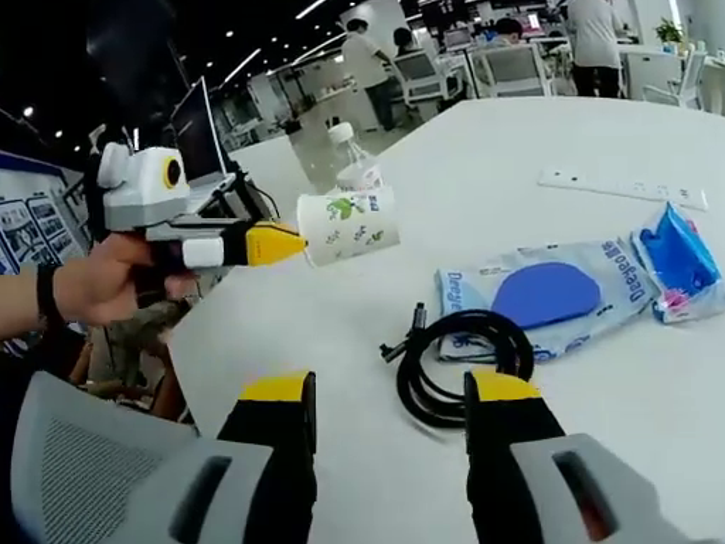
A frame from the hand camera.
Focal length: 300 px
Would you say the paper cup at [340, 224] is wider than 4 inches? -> No
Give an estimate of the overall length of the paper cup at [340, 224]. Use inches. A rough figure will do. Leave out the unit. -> 3
